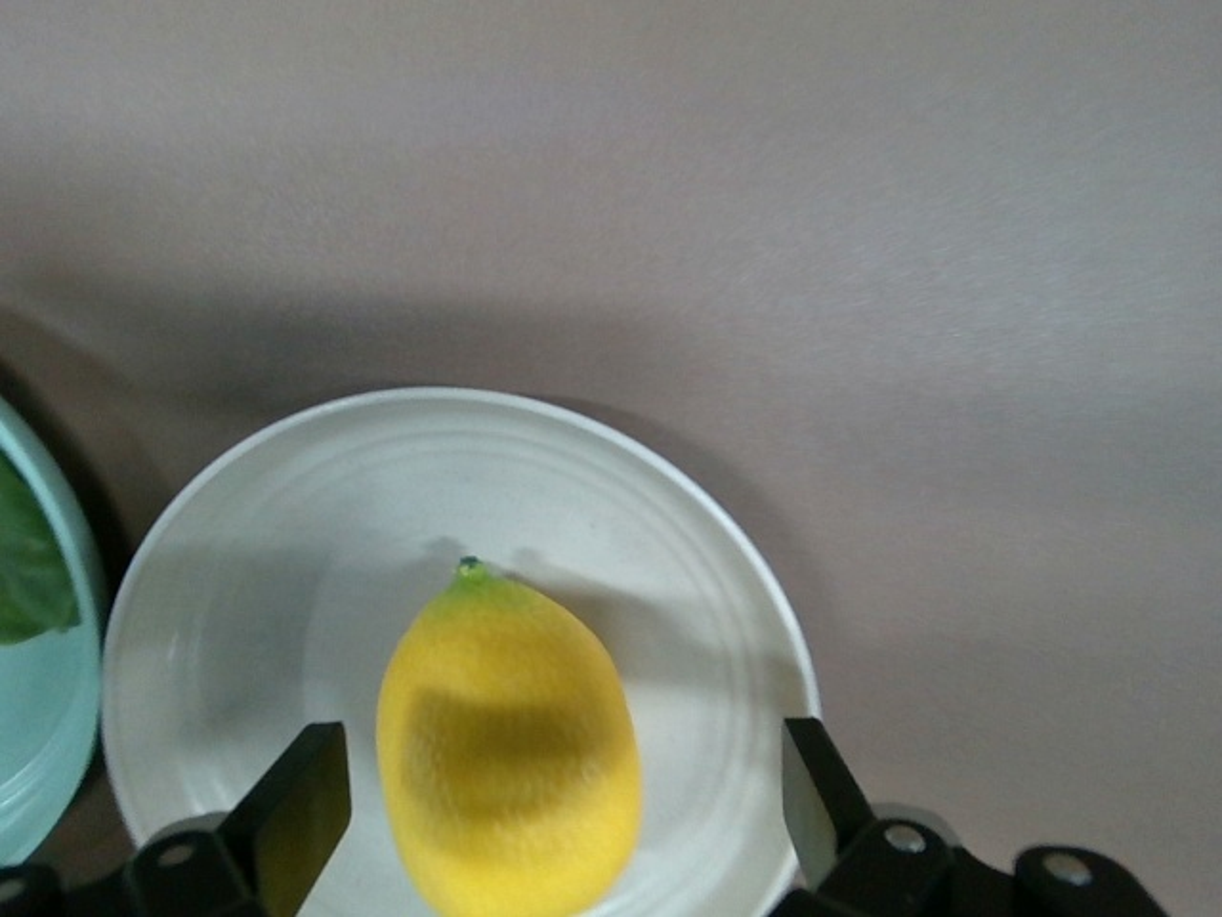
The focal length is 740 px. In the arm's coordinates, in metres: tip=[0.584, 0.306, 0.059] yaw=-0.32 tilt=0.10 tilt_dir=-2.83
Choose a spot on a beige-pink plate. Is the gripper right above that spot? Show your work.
Beige-pink plate: pixel (650, 516)
Where the gripper would land: (567, 730)
Offset right in the picture ≈ 0.017 m
Offset up in the picture ≈ 0.038 m
Picture right, in the arm's axes = (cos(yaw), sin(yaw)) = (cos(-0.32), sin(-0.32)) = (0.949, -0.315)
Picture up, in the arm's axes = (-sin(yaw), cos(yaw)) = (0.315, 0.949)
Move = offset right × picture right + offset up × picture up = 0.017 × (0.949, -0.315) + 0.038 × (0.315, 0.949) = (0.028, 0.031) m
New position = tip + move = (0.584, 0.306) + (0.028, 0.031) = (0.612, 0.337) m
Length of the move = √(0.028² + 0.031²) = 0.042 m
Lined up (within 0.02 m)? 0.042 ≥ 0.02, so no
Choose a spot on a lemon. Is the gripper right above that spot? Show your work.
Lemon: pixel (508, 755)
Where the gripper would land: (567, 730)
Offset right in the picture ≈ -0.011 m
Offset up in the picture ≈ -0.001 m
Picture right, in the arm's axes = (cos(yaw), sin(yaw)) = (cos(-0.32), sin(-0.32)) = (0.949, -0.315)
Picture up, in the arm's axes = (-sin(yaw), cos(yaw)) = (0.315, 0.949)
Move = offset right × picture right + offset up × picture up = -0.011 × (0.949, -0.315) + (-0.001) × (0.315, 0.949) = (-0.011, 0.003) m
New position = tip + move = (0.584, 0.306) + (-0.011, 0.003) = (0.573, 0.309) m
Length of the move = √((-0.011)² + 0.003²) = 0.011 m
Lined up (within 0.02 m)? 0.011 < 0.02, so yes
